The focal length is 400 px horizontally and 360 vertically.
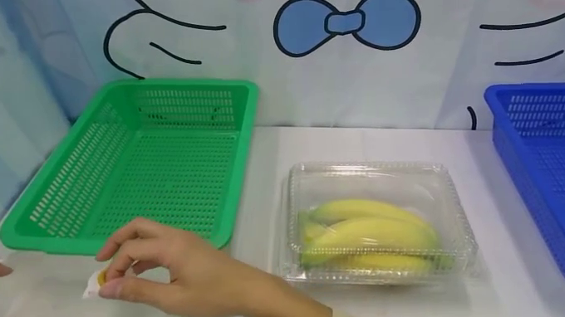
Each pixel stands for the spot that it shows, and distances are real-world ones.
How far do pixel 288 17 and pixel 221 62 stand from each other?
0.468 ft

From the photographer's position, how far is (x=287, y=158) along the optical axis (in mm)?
685

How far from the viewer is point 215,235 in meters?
0.450

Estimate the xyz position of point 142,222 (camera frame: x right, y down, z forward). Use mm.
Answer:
(-133, 67, 389)

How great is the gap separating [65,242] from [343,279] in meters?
0.353

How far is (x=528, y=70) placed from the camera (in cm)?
62.4

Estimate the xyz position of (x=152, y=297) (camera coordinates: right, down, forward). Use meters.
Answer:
(-0.111, 0.131, 0.355)

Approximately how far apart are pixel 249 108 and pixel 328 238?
0.251 m

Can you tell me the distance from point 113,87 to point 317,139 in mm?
358

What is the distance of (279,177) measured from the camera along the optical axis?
654 millimetres

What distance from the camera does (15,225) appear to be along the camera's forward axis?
1.532 feet

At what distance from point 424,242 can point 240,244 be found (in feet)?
0.779

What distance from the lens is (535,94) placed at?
2.032 feet

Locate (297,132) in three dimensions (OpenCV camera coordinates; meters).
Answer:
(0.027, -0.051, 0.722)

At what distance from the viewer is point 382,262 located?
0.491 meters

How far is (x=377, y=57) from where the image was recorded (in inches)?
24.76

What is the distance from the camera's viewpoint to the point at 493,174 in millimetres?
633
